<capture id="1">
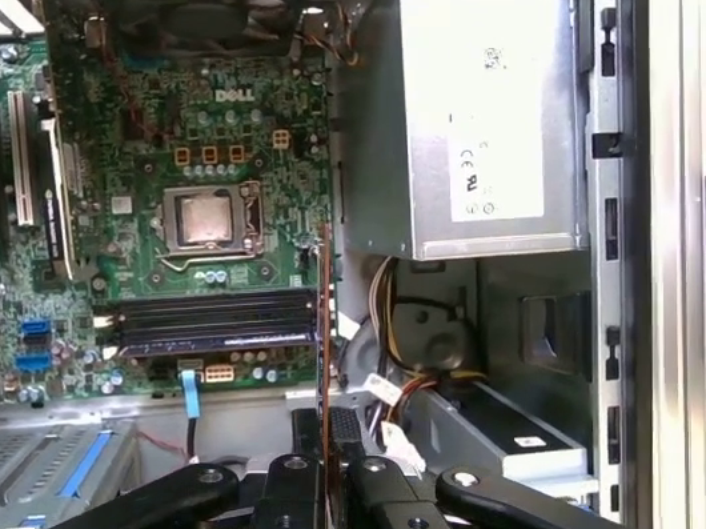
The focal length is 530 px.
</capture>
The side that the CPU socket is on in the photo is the left.
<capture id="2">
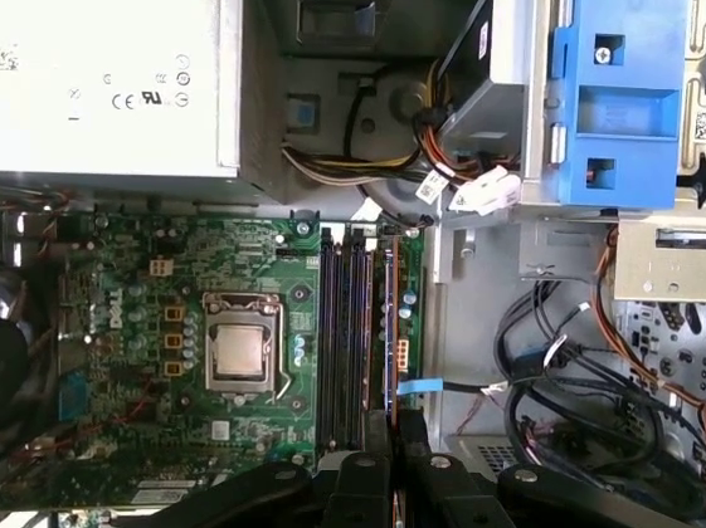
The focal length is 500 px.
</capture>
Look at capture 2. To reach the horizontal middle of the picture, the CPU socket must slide right.
